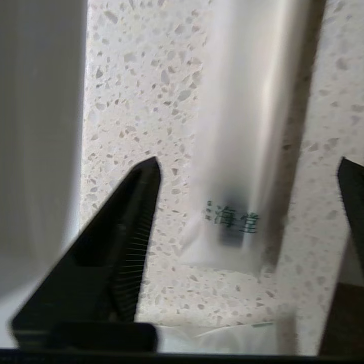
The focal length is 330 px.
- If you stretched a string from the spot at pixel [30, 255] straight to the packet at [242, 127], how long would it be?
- ~27.4cm
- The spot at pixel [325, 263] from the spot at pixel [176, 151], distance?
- ~8.4cm
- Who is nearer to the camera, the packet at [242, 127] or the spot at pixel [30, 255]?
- the packet at [242, 127]
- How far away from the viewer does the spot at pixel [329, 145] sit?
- ~13.0cm
